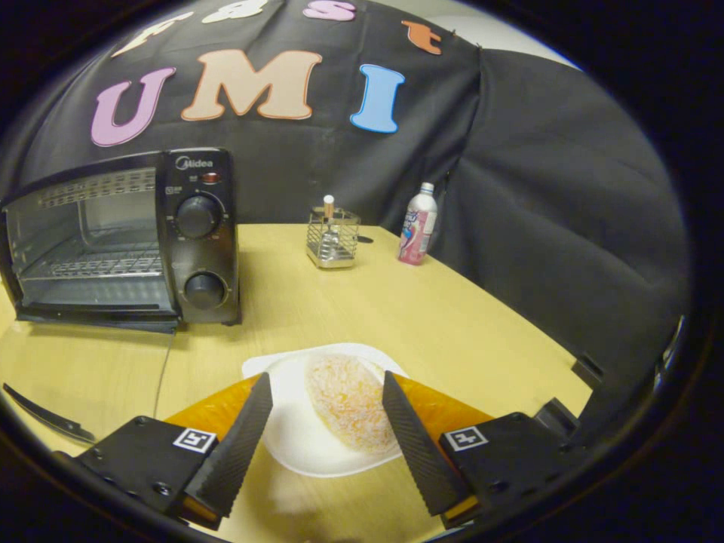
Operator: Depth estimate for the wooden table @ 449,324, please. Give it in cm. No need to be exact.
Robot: 31 centimeters
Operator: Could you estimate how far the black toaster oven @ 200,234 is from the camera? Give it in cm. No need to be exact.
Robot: 15 centimeters
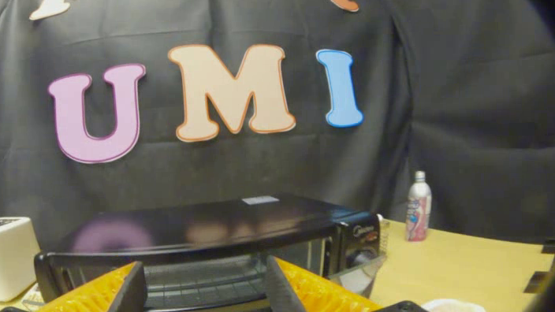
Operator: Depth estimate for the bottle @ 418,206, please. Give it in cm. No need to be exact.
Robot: 57 centimeters
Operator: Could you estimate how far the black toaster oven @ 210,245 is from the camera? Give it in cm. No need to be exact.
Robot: 18 centimeters
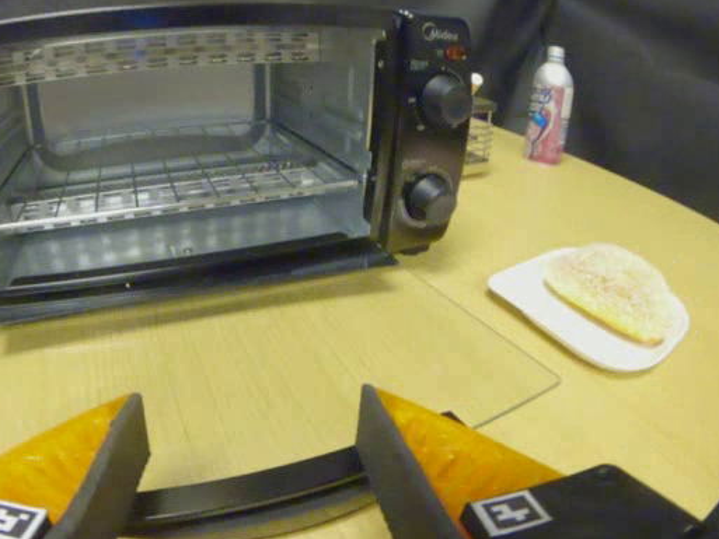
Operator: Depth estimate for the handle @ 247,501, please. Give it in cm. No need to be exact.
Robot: 14 centimeters
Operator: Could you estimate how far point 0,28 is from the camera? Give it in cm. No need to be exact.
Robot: 13 centimeters
